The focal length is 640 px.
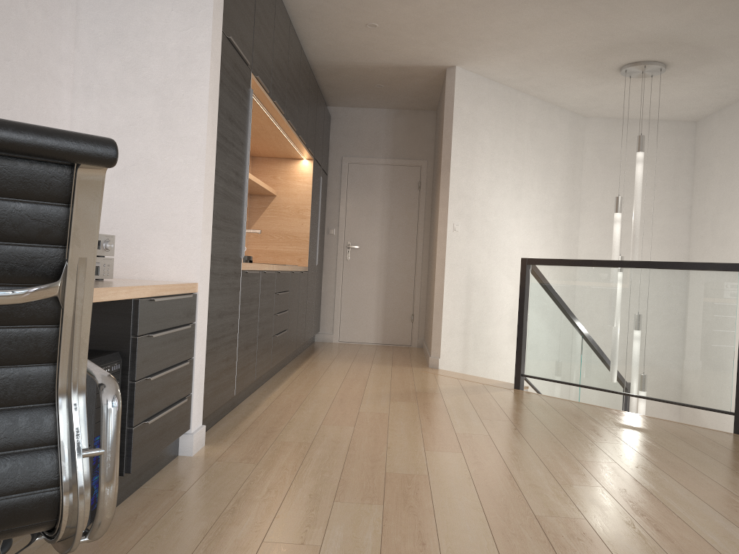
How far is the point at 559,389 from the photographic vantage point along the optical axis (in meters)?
5.28

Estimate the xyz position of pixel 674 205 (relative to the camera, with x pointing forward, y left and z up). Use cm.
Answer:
(717, -341, 80)

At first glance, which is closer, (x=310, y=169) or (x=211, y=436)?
(x=211, y=436)

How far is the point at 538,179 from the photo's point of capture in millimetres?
6629

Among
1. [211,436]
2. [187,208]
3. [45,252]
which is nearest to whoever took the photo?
[45,252]

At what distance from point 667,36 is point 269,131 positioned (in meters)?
3.07

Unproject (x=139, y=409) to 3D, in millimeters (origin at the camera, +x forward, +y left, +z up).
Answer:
(2198, 789, -455)

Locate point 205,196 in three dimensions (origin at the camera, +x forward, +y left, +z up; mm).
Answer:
(2788, 715, 351)

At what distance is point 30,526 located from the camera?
2.96 feet

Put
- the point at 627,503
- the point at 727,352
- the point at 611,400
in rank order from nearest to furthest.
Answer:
1. the point at 627,503
2. the point at 727,352
3. the point at 611,400

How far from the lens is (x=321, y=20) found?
4804 millimetres

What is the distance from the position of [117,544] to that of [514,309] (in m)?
5.08

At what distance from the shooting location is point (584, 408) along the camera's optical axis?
168 inches

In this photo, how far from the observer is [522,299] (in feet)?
15.9

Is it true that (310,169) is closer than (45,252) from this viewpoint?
No

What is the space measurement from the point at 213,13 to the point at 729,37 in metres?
3.90

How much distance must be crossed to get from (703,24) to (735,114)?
2.21 m

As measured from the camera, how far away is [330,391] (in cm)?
440

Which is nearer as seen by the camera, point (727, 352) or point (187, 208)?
point (187, 208)

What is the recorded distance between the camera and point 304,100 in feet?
17.6

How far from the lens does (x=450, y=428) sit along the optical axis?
11.6 ft

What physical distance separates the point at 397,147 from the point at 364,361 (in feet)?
8.69

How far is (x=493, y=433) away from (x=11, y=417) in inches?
114
